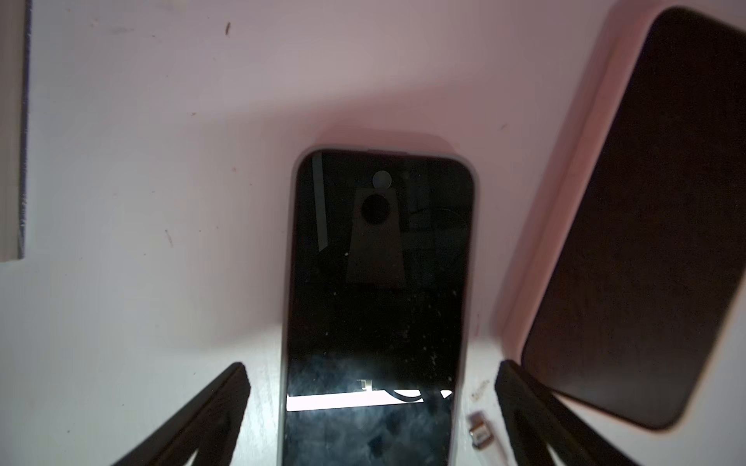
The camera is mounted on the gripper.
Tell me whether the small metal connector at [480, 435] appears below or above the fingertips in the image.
below
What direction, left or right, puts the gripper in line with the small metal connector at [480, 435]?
right
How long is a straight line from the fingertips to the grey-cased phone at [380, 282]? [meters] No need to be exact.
0.03 m
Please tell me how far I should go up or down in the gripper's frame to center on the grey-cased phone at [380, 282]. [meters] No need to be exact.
up by 0.02 m
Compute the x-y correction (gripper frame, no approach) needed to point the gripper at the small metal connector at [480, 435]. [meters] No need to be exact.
right by 0.05 m, down by 0.05 m
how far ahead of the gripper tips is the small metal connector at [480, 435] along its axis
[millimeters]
6 mm
